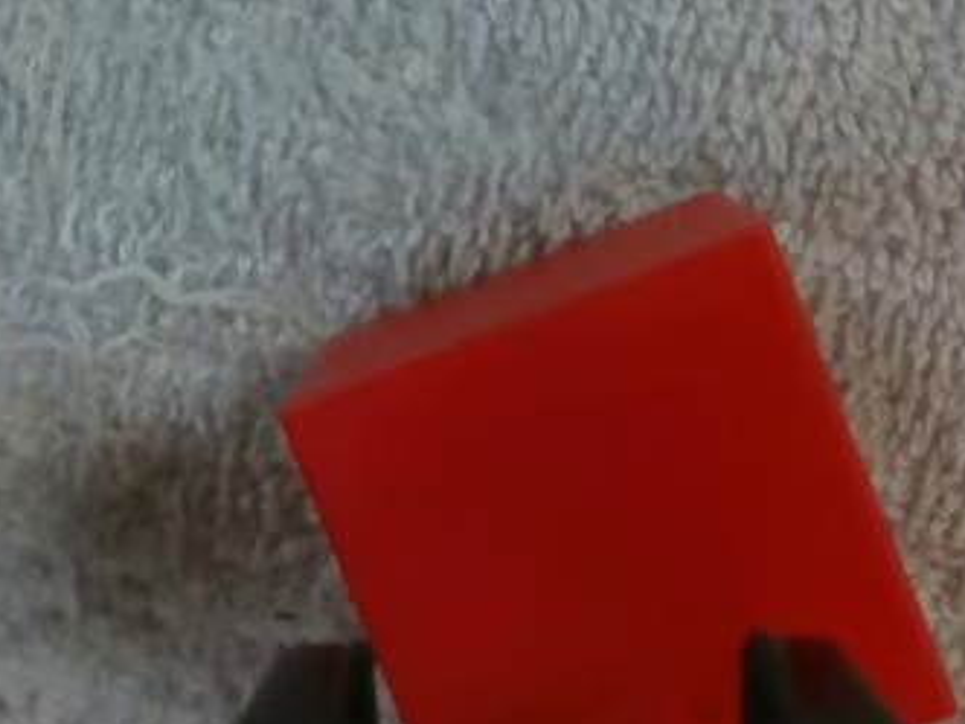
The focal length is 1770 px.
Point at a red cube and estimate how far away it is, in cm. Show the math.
Location: (579, 466)
Opposite edges: (371, 632), (853, 444)
Apparent size = sqrt((853 - 371)^2 + (632 - 444)^2) = 517 px
Real size ≈ 4.0 cm
Depth = focal length * real size / apparent size = 1770 * 4.0 / 517 = 13.7 cm
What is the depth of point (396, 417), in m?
0.135
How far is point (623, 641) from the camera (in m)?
0.136
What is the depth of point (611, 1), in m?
0.164
